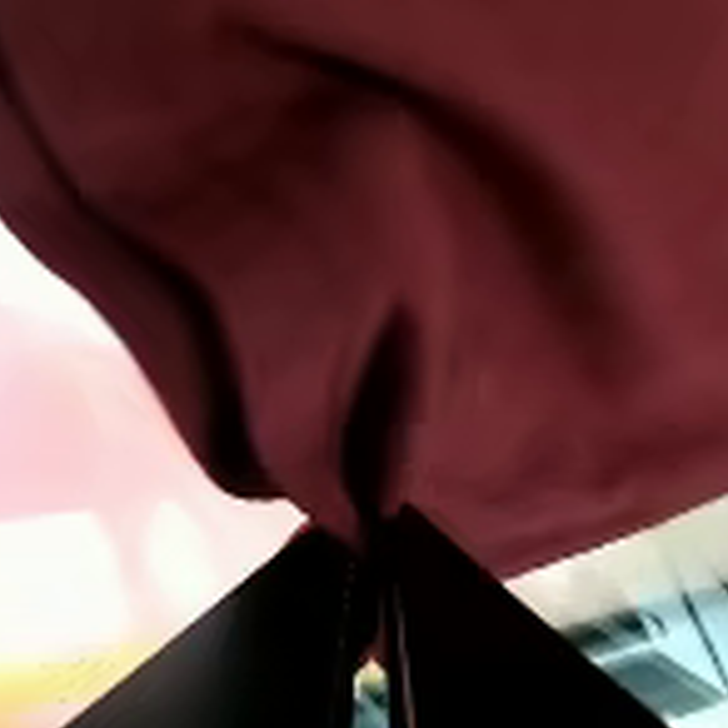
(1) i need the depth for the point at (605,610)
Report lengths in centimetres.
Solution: 32.0 cm
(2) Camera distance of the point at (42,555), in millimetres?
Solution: 203 mm
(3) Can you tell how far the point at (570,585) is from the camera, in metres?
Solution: 0.307 m
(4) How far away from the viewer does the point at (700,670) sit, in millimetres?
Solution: 353 mm
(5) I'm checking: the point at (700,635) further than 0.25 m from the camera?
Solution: yes
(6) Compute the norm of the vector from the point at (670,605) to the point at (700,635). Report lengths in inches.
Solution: 0.8 in
